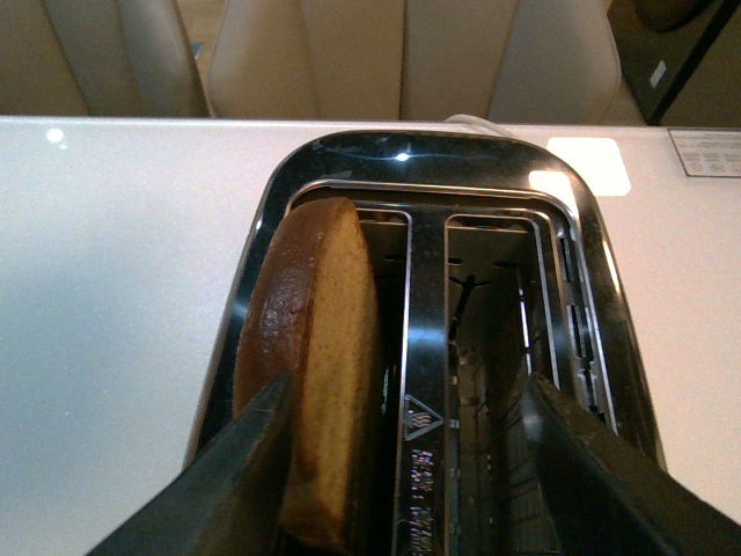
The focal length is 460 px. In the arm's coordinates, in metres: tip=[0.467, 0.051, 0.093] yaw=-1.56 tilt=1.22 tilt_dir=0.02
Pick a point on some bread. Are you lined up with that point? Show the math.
Bread: at (318, 349)
Going straight down, the gripper lands at: (396, 465)
Offset right in the picture ≈ -0.023 m
Offset up in the picture ≈ 0.020 m
Picture right, in the arm's axes = (cos(yaw), sin(yaw)) = (cos(-1.56), sin(-1.56)) = (0.011, -1.000)
Picture up, in the arm's axes = (-sin(yaw), cos(yaw)) = (1.000, 0.011)
Move = offset right × picture right + offset up × picture up = -0.023 × (0.011, -1.000) + 0.020 × (1.000, 0.011) = (0.020, 0.023) m
New position = tip + move = (0.467, 0.051) + (0.020, 0.023) = (0.487, 0.074) m
Length of the move = √(0.020² + 0.023²) = 0.030 m
Lined up (within 0.02 m)? 0.030 ≥ 0.02, so no
